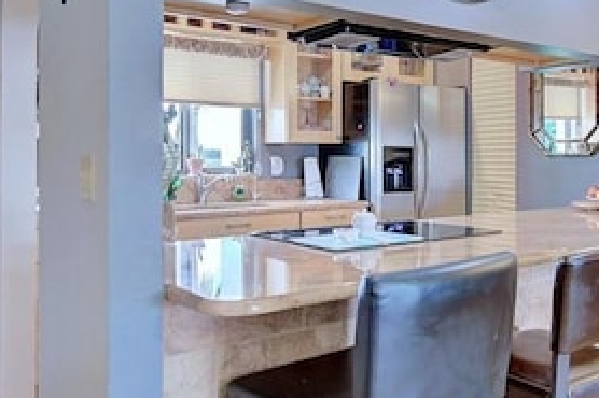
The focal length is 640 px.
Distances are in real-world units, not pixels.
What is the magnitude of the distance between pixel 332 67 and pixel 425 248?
8.95 feet

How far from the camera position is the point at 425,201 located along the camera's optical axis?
457 cm

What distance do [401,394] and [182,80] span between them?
3206 mm

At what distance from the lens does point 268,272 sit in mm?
1622

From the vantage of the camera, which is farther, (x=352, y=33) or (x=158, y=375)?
(x=352, y=33)

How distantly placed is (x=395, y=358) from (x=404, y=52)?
153 centimetres

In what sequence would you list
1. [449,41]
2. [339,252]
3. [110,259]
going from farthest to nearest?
[449,41], [339,252], [110,259]

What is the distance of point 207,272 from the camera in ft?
5.46

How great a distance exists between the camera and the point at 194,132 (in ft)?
14.6

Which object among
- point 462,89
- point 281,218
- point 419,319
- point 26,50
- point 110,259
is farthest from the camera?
point 462,89

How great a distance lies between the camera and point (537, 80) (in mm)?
3717

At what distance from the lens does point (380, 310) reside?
1232 mm

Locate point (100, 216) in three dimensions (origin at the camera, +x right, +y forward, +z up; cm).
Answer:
(-48, 166, -4)

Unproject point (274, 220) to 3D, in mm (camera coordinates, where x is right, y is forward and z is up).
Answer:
(-128, 3971, -123)

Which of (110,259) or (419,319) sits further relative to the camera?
(110,259)

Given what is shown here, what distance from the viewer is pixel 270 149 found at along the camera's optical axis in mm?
4640

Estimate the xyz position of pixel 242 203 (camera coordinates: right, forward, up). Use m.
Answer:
(-0.34, 4.24, -0.02)

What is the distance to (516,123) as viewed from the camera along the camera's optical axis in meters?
4.23

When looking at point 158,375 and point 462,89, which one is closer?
point 158,375

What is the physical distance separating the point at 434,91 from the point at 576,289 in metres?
3.24

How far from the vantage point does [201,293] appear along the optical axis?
1.41m

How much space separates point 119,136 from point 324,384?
776 millimetres

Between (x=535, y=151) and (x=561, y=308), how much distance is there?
255cm
